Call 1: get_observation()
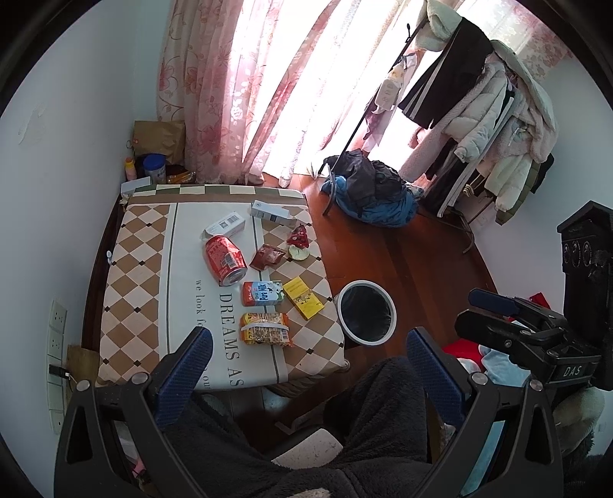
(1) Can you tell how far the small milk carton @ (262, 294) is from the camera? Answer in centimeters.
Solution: About 49.5cm.
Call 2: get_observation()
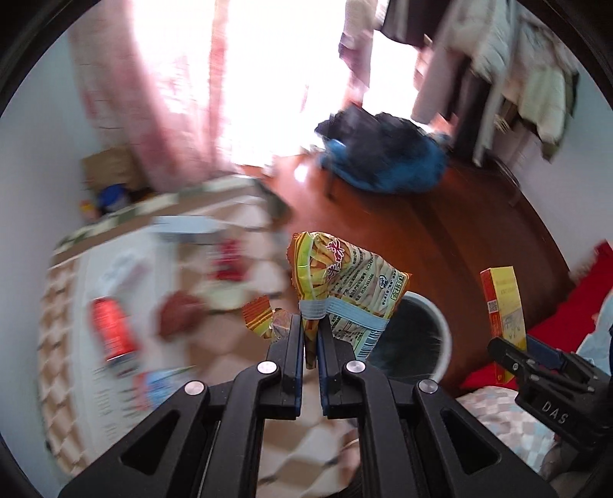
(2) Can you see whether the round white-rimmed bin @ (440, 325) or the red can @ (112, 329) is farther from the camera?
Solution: The round white-rimmed bin.
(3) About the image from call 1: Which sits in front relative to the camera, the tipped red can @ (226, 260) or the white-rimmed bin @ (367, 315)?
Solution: The tipped red can.
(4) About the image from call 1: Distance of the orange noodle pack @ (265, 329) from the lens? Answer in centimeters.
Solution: About 45.9cm.
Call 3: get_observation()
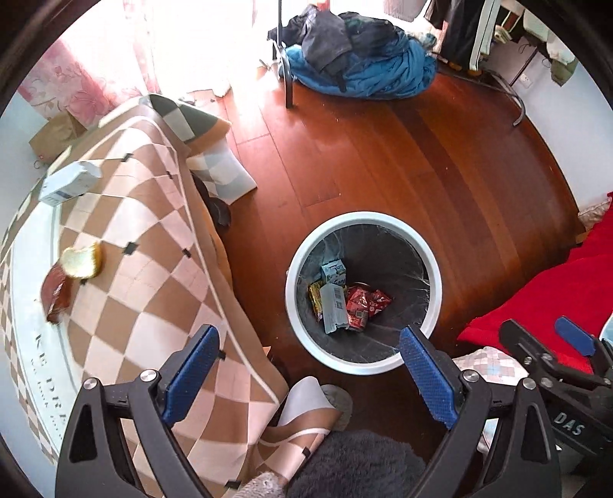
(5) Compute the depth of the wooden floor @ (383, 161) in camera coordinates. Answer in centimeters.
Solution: About 69.5cm.
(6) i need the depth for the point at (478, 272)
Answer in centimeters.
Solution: About 62.4cm.
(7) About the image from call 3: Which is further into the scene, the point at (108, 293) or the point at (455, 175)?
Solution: The point at (455, 175).
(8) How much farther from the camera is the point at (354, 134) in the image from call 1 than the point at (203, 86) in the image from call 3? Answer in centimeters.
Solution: 37.5cm.
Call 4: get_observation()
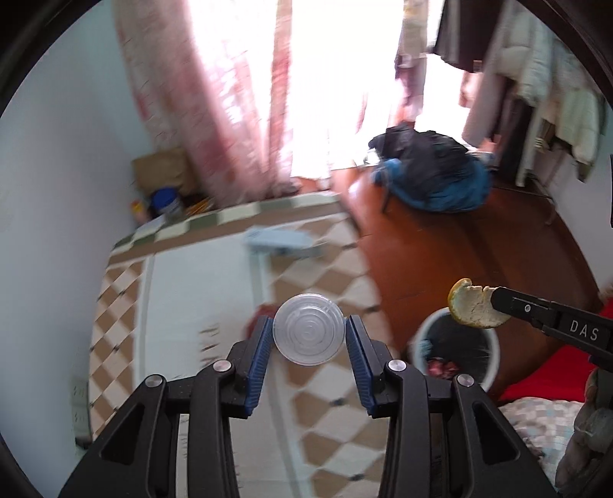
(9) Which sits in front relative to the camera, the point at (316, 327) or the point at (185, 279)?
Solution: The point at (316, 327).
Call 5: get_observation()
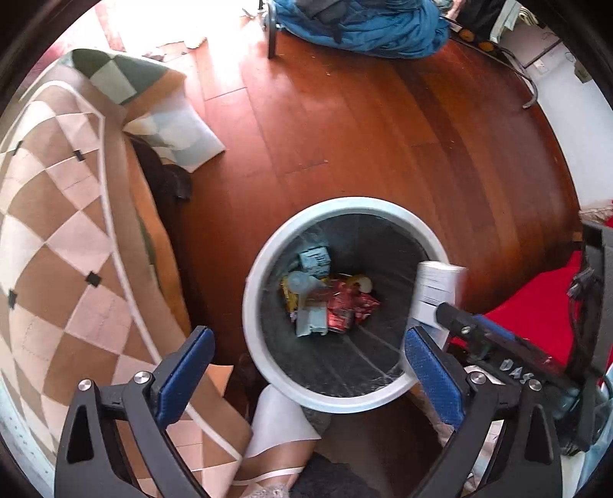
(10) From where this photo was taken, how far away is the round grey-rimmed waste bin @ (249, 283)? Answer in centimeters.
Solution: About 22.9cm.
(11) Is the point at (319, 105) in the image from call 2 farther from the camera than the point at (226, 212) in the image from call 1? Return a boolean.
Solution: True
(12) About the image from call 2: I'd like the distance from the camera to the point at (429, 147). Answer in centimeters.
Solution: About 88.4cm.
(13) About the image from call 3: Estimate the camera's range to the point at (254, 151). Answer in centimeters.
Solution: About 69.5cm.
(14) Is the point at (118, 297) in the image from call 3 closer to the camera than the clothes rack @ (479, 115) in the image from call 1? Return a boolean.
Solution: True
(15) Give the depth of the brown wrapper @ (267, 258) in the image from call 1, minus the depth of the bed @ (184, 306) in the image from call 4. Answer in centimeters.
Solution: 21.1cm.
